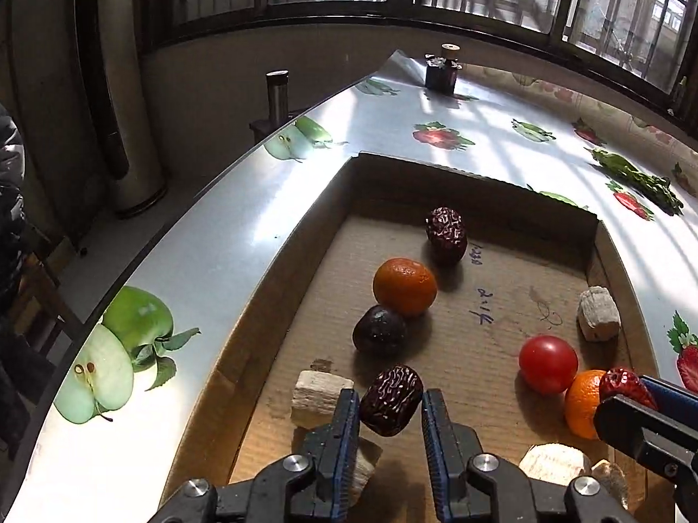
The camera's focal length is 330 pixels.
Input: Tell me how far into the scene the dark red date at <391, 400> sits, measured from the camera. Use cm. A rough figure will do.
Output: 11 cm
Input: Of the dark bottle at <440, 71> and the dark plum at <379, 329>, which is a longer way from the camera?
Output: the dark bottle
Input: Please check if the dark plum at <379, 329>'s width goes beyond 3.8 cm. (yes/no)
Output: no
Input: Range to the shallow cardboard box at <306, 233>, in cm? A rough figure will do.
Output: 18 cm
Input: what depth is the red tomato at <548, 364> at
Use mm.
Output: 148 mm
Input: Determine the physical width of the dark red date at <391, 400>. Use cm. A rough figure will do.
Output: 2 cm
